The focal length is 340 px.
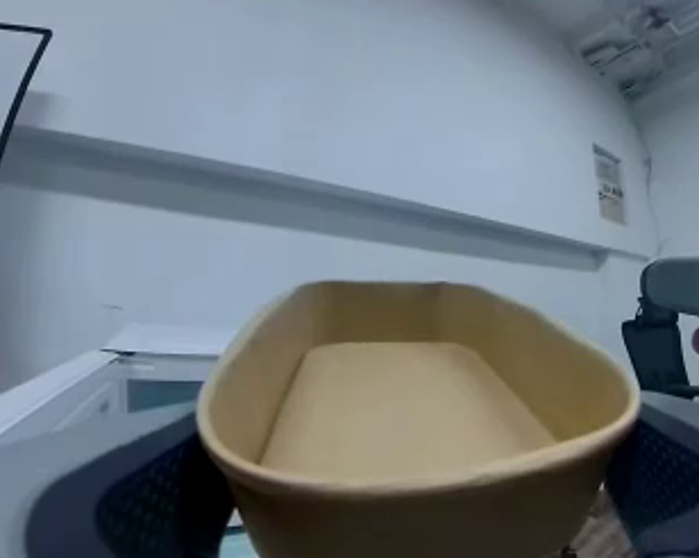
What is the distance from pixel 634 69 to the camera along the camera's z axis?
189.6cm

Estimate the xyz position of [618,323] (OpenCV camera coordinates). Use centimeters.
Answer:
(202.0, 40.0, 211.7)

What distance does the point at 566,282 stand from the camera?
1.88m

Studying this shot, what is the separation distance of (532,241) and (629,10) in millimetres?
1852

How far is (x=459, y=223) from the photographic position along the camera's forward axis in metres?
1.58

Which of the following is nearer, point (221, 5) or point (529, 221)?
point (221, 5)

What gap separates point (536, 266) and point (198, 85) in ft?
6.10

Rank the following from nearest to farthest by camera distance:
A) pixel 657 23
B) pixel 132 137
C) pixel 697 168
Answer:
1. pixel 132 137
2. pixel 657 23
3. pixel 697 168

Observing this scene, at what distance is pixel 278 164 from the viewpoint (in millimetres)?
1142

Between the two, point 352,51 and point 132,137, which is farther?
point 352,51

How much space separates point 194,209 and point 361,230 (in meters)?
0.64

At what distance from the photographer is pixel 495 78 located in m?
1.55

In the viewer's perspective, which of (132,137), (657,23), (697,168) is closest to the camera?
(132,137)

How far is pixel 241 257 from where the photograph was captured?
4.045 feet

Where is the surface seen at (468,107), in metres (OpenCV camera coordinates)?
(0.560, -0.839, 1.465)

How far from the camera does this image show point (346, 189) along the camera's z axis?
4.110 ft

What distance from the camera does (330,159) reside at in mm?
1208

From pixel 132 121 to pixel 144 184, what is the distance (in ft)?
0.72

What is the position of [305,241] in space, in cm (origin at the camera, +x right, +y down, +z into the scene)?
(-17.0, -14.1, 131.6)

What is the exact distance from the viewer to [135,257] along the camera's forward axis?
3.626 ft

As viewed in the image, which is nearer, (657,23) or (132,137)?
(132,137)

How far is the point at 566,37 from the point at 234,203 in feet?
8.54

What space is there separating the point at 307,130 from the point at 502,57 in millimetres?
1312
